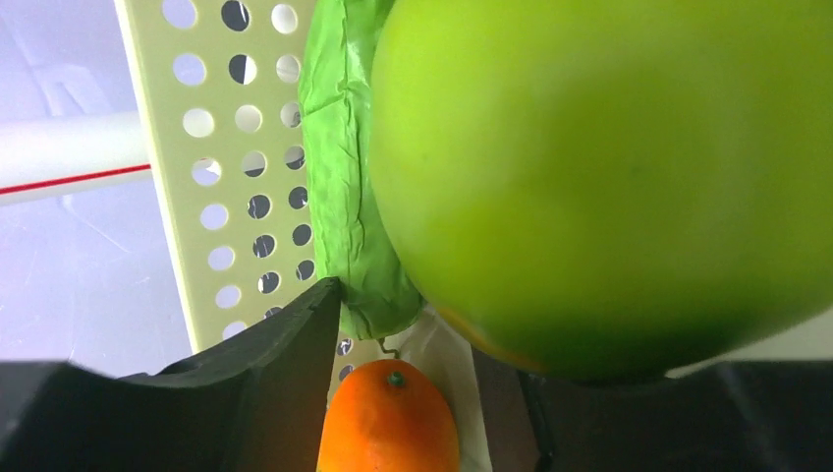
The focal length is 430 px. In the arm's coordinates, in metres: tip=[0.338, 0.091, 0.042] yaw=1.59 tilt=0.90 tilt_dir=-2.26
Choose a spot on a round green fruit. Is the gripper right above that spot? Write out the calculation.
Round green fruit: pixel (609, 177)
Spot straight below the gripper: (402, 290)
Error right in the picture ≈ 0.074 m
Error up in the picture ≈ 0.056 m
Picture right, in the arm's axes = (cos(yaw), sin(yaw)) = (cos(1.59), sin(1.59)) = (-0.019, 1.000)
Picture up, in the arm's axes = (-sin(yaw), cos(yaw)) = (-1.000, -0.019)
Move = error right × picture right + error up × picture up = 0.074 × (-0.019, 1.000) + 0.056 × (-1.000, -0.019) = (-0.057, 0.073) m
Target = tip + move = (0.338, 0.091) + (-0.057, 0.073) = (0.281, 0.164) m
Distance to move = √((-0.057)² + 0.073²) = 0.093 m
Lined up (within 0.02 m)? 0.093 ≥ 0.02, so no
